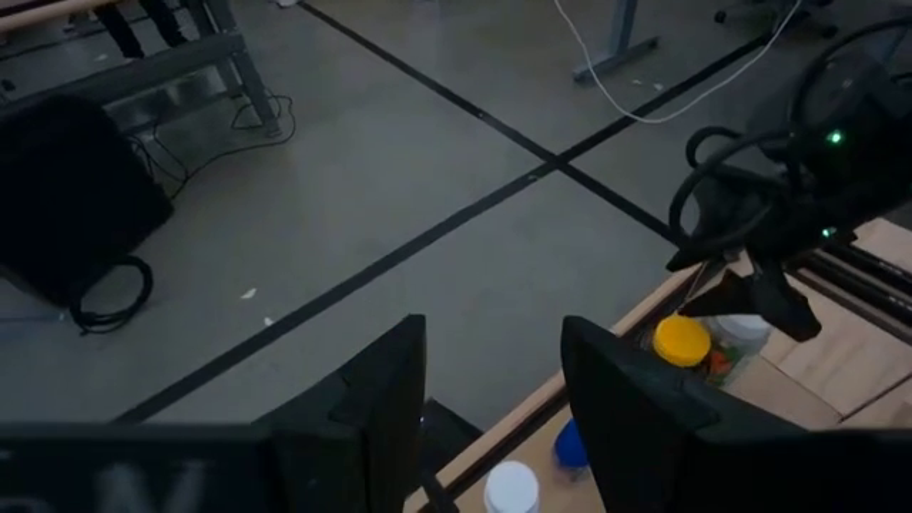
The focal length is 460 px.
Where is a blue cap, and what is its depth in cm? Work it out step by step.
Location: (567, 443)
Endpoints: (562, 428), (574, 467)
Size in pixels = √((574 − 562)² + (467 − 428)²) = 41 px
Real size ≈ 3.5 cm
Depth = focal length × real size ÷ size in pixels = 460 × 3.5 ÷ 41 = 39.3 cm
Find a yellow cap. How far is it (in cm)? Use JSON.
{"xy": [681, 335], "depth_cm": 42.2}
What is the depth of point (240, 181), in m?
2.260
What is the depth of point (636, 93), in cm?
257.0
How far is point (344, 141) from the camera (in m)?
2.430
